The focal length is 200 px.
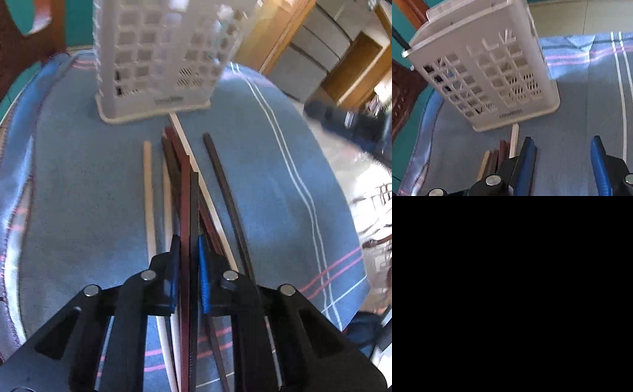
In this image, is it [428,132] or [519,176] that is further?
[428,132]

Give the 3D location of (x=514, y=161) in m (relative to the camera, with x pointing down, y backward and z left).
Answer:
(0.032, -0.098, 0.000)

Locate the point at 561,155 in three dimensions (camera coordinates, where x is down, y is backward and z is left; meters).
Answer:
(0.065, -0.213, -0.053)

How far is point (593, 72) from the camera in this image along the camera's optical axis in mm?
261

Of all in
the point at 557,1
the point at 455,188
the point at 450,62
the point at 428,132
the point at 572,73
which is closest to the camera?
the point at 450,62

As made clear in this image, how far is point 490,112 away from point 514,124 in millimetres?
35

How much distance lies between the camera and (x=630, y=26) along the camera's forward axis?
94.6cm

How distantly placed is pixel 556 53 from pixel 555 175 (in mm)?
199

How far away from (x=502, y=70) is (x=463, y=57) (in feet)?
0.15

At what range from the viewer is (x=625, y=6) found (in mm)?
1087

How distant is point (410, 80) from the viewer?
11.68 inches

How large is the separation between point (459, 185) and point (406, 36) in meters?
0.78

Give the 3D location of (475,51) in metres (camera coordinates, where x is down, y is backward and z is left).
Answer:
(-0.044, -0.193, 0.038)

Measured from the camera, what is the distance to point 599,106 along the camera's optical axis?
0.23 m

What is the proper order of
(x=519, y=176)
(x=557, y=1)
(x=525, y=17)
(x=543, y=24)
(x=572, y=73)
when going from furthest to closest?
(x=557, y=1)
(x=543, y=24)
(x=572, y=73)
(x=525, y=17)
(x=519, y=176)

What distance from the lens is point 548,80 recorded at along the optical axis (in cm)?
23.2

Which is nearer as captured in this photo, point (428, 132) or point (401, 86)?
point (401, 86)

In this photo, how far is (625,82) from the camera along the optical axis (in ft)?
0.73

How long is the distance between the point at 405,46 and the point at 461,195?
0.18m

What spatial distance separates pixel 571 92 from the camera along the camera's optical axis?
0.854ft

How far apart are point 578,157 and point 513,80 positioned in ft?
0.36

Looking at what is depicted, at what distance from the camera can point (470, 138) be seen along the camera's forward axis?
0.943 ft

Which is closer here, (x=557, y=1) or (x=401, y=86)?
(x=401, y=86)
